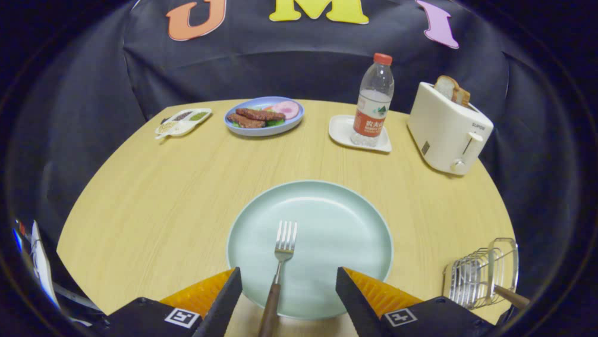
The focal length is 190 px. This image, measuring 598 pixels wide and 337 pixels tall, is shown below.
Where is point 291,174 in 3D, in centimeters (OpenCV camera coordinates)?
(-1.3, 1.2, 33.2)

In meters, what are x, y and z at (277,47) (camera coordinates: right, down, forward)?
(-0.068, -0.508, 0.552)

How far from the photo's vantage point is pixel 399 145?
42.1 cm

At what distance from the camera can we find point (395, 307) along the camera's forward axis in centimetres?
6.5

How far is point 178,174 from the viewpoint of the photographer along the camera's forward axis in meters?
0.33

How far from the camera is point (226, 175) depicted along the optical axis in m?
0.33

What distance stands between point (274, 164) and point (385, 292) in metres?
0.30

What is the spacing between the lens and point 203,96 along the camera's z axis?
2.294 ft

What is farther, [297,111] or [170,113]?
[170,113]

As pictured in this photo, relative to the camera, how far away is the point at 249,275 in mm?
180

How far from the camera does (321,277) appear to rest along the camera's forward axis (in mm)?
185

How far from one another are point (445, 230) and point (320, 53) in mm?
684

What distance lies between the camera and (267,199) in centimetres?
25.6

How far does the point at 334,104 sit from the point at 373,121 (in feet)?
0.95

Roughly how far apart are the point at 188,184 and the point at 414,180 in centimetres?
42.9

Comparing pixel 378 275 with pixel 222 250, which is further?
pixel 222 250
